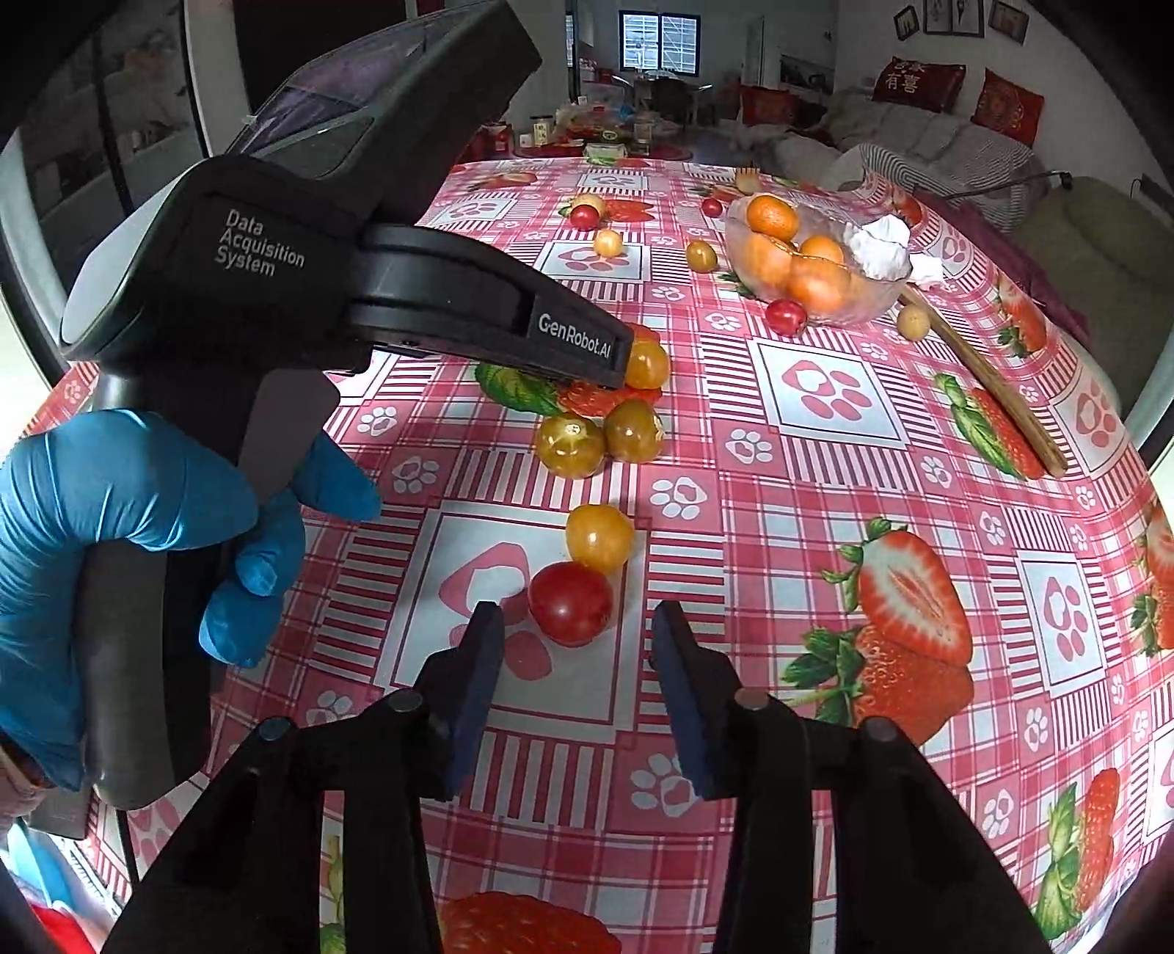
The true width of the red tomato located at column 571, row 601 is 2.2 cm.
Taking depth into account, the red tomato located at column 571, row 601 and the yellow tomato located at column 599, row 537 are 2.1 cm apart.
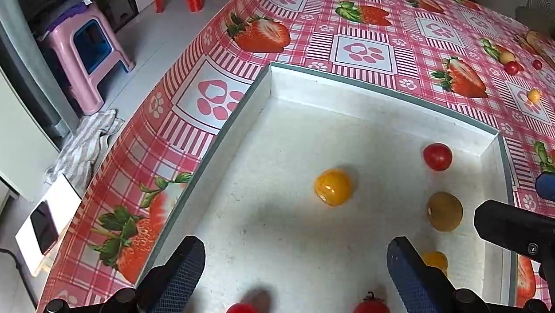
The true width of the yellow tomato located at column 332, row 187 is 2.4 cm.
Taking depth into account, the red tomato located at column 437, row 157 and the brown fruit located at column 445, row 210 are 4.9 cm apart.
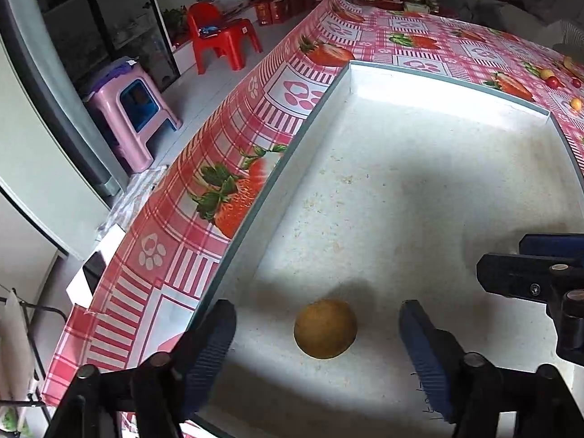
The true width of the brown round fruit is 2.6 cm.
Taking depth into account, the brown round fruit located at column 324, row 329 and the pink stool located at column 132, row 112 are 135.8 cm apart.
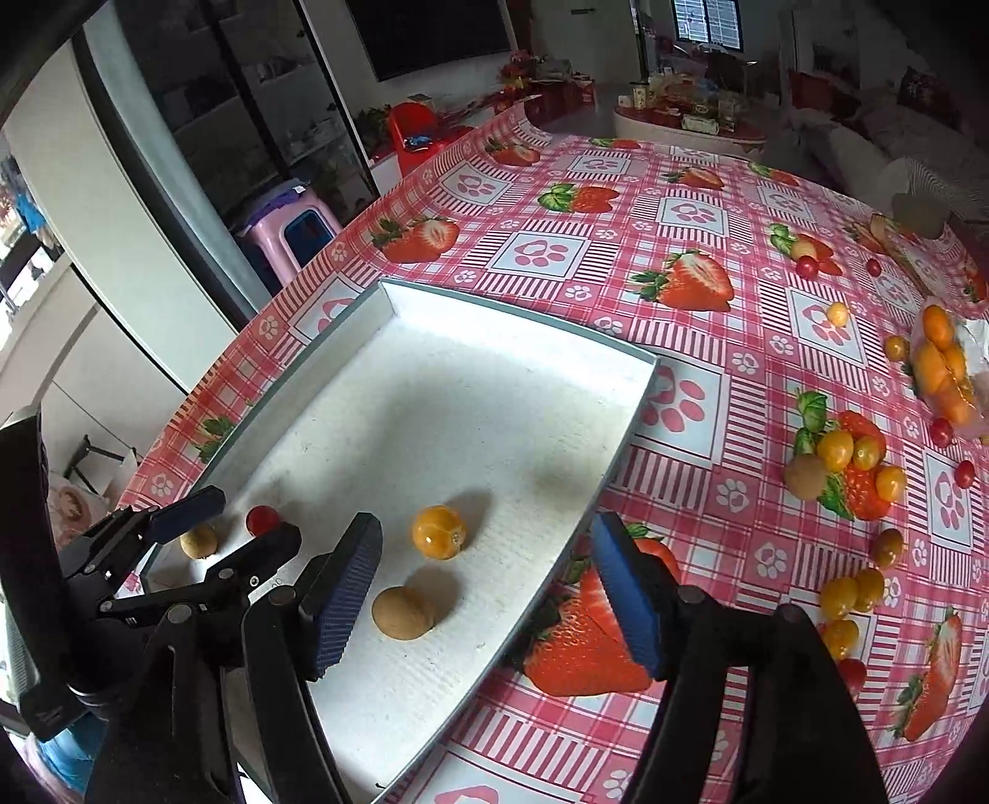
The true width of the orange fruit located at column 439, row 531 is 2.4 cm.
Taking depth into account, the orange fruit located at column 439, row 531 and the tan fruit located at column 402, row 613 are 3.9 cm apart.
